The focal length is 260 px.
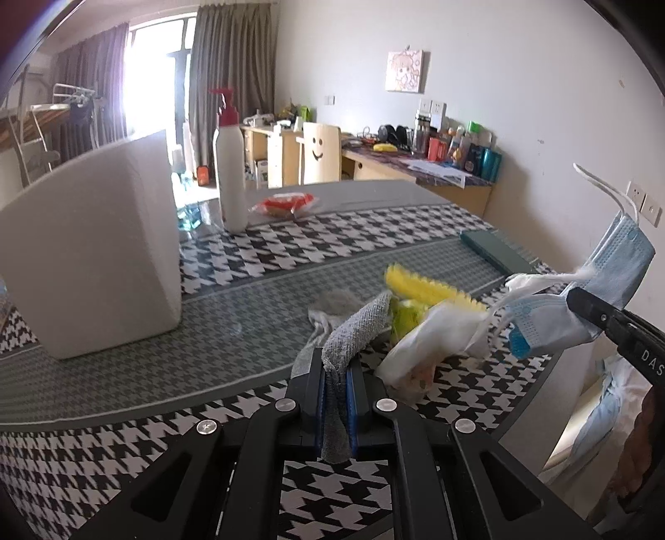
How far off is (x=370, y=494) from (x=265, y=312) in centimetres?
16.9

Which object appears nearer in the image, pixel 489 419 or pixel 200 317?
pixel 489 419

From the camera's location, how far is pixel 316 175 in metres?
1.196

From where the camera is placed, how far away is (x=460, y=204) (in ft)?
2.797

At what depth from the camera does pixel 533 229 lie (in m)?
0.857

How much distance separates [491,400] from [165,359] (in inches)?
10.53

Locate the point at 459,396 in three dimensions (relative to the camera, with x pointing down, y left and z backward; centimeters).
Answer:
(8.3, -9.7, -17.0)

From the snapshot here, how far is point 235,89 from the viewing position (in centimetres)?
249.9

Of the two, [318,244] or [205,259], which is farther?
[318,244]

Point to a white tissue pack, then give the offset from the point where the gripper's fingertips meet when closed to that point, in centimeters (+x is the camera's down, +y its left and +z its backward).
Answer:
(428, 345), offset (-0.5, -5.1, 0.2)

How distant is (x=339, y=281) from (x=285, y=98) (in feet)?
10.942

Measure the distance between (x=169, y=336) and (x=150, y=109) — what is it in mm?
3911

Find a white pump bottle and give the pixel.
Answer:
(229,166)

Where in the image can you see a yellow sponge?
(428, 287)

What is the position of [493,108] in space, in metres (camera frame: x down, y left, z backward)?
(-0.838, -0.735, -0.787)

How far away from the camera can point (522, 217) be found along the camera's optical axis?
889 mm

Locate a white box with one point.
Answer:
[92, 249]

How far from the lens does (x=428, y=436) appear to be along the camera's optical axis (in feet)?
0.212

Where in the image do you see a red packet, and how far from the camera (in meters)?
(287, 204), 0.365 meters

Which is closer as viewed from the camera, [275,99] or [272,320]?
[272,320]

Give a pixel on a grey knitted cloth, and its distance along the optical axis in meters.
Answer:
(353, 328), 0.115 meters

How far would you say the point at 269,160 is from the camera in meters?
1.855

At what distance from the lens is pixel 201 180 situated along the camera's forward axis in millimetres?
2716
